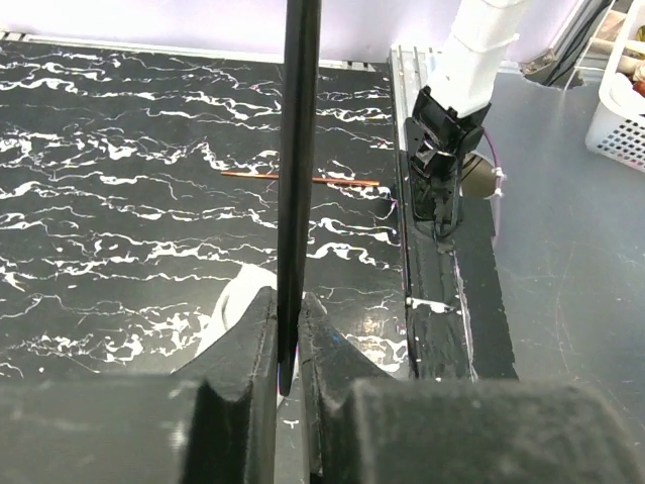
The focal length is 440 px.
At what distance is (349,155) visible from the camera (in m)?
0.676

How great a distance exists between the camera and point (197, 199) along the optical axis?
1.970 ft

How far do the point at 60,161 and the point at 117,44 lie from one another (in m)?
0.272

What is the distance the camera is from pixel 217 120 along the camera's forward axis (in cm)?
68.3

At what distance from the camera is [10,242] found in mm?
535

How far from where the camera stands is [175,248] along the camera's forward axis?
55.8 cm

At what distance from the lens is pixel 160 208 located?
0.587m

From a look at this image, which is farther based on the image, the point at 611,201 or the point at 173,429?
the point at 611,201

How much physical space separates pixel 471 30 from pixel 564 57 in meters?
0.478

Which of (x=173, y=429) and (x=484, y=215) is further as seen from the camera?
(x=484, y=215)

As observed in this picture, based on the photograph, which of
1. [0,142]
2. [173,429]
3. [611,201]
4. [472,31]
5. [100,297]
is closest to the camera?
[173,429]

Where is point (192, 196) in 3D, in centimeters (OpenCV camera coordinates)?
(-18.3, -6.4, 60.2)

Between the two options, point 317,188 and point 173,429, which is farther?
point 317,188

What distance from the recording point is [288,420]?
1.523 ft

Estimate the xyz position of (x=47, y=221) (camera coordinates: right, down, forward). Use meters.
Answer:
(-0.365, -0.027, 0.555)

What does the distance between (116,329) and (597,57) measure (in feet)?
3.129

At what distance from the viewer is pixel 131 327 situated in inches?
19.53

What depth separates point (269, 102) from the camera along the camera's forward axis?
718 millimetres

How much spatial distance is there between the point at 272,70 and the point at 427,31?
29.1 cm

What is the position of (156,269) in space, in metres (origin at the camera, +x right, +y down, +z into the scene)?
(-0.209, 0.034, 0.538)

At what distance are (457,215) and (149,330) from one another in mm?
436

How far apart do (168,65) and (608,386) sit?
0.797 meters

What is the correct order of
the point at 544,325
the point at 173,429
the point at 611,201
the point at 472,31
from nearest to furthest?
the point at 173,429 → the point at 472,31 → the point at 544,325 → the point at 611,201
